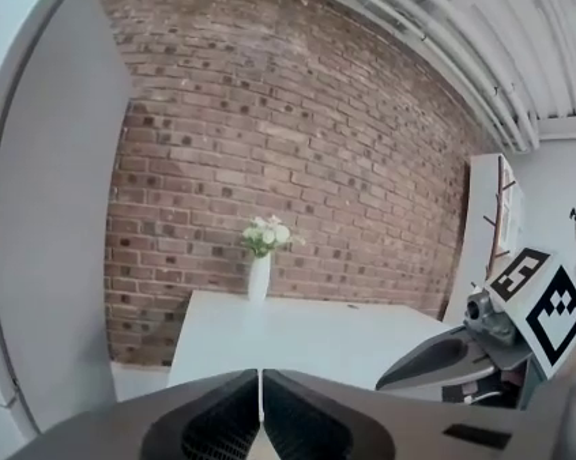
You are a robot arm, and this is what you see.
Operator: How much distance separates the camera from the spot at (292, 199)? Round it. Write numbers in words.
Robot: eighty-five centimetres
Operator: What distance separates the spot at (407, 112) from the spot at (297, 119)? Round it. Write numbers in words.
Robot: seventy-seven centimetres
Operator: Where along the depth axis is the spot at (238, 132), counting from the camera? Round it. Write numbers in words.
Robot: seventy-six centimetres
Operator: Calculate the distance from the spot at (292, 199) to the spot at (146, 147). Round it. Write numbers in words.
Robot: fifty-nine centimetres
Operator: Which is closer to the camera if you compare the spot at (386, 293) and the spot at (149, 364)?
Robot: the spot at (149, 364)
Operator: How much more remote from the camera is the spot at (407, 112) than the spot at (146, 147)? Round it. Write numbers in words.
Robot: forty-nine centimetres
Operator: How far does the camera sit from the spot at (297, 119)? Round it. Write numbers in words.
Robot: eighty-five centimetres
